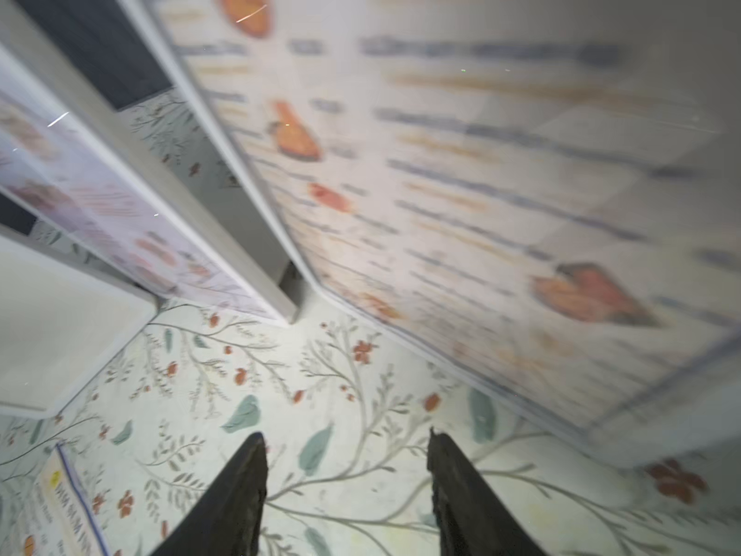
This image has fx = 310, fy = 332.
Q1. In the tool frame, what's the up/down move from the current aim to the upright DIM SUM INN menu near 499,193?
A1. up: 2.8 in

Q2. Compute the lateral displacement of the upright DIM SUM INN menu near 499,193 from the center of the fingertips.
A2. right: 1.3 in

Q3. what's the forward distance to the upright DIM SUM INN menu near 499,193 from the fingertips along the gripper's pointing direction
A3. about 0.3 in

